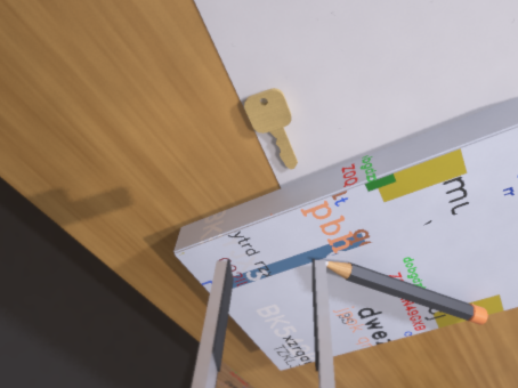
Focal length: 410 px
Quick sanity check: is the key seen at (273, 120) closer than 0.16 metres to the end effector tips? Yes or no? yes
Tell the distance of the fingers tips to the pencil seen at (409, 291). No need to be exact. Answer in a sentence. From the fingertips, the distance to the pencil seen at (409, 291) comes to 12 centimetres.
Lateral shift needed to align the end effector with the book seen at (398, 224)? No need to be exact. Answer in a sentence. The horizontal offset in the image from the tool tip to the book seen at (398, 224) is 6 centimetres to the right.
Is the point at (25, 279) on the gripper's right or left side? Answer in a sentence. The lateral correction needed for the point at (25, 279) is to the left.
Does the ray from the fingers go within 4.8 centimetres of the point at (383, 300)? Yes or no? no
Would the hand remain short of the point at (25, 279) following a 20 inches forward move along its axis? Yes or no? no
